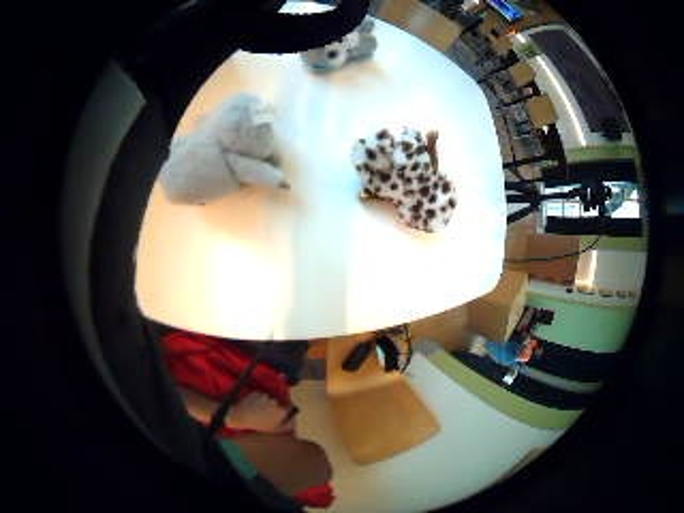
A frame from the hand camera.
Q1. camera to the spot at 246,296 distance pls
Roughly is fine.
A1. ~18 centimetres

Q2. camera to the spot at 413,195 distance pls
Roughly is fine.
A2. ~18 centimetres

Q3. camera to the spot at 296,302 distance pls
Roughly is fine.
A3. ~20 centimetres

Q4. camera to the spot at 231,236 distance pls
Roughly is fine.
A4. ~17 centimetres

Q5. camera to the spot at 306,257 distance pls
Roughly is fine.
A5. ~20 centimetres

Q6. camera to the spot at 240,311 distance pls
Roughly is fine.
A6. ~18 centimetres

